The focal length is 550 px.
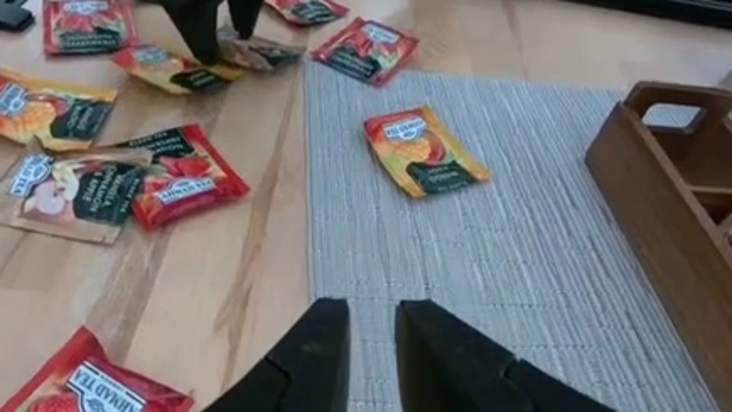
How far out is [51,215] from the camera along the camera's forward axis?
0.272 metres

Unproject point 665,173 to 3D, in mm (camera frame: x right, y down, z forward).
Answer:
(169, -19, 323)

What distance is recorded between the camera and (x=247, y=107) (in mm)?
376

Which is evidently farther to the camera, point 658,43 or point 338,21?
point 658,43

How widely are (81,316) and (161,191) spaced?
0.082 metres

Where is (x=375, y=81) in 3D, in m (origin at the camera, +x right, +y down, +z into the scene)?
(0.006, -0.095, 0.422)

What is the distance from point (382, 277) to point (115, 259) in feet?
0.453

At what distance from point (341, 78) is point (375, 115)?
51 millimetres

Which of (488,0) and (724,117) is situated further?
(488,0)

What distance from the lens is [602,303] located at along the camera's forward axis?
12.16 inches

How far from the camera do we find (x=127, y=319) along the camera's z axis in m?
0.244

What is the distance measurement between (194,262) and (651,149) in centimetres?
27.1

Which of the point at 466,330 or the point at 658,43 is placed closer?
the point at 466,330

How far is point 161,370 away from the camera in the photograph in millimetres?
231

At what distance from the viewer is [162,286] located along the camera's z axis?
26.2 centimetres

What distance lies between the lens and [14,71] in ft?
1.167

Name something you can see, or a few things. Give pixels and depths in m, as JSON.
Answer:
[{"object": "grey mat", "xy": [518, 265], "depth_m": 0.316}]

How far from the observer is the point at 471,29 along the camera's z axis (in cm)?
52.1
